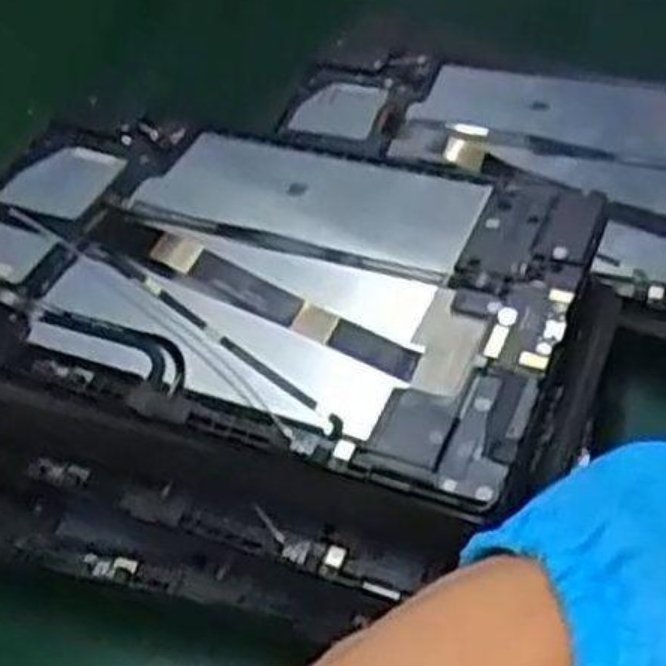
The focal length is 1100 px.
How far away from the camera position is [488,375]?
35.3cm

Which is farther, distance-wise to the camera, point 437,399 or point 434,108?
point 434,108

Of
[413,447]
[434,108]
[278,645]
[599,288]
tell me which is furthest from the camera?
[434,108]

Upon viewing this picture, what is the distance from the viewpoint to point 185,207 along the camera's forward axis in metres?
0.42

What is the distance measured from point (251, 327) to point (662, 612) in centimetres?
17.1

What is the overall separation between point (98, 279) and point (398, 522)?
14.7cm

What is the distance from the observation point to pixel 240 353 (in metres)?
0.37

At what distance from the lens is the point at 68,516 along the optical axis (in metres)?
0.39

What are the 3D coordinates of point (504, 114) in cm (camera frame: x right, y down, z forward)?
(8.1, -10.3, 51.3)

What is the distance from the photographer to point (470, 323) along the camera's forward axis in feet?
1.22

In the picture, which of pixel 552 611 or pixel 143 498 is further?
pixel 143 498

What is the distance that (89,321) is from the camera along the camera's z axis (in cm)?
39.1

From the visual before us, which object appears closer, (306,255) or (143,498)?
(143,498)

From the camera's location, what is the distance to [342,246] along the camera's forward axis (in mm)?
407

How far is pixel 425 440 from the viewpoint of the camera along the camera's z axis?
1.105 ft

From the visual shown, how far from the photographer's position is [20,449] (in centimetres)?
39.0

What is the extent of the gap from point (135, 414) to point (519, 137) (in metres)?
0.24

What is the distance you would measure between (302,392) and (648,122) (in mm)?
241

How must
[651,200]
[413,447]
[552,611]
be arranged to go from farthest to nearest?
[651,200]
[413,447]
[552,611]

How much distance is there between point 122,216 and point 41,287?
4.3cm

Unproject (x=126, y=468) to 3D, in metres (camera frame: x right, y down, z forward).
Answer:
(-0.069, 0.045, 0.373)

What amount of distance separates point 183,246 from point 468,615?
188 millimetres

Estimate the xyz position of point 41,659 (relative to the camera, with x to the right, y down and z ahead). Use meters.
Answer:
(-0.102, 0.113, 0.395)
